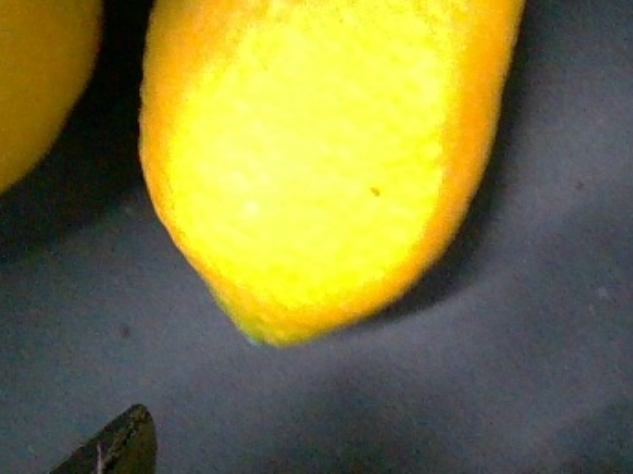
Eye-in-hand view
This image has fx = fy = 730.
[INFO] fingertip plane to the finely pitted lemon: 1.9 cm.
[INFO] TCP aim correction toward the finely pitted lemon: Left by 1.6 cm and up by 4.4 cm.
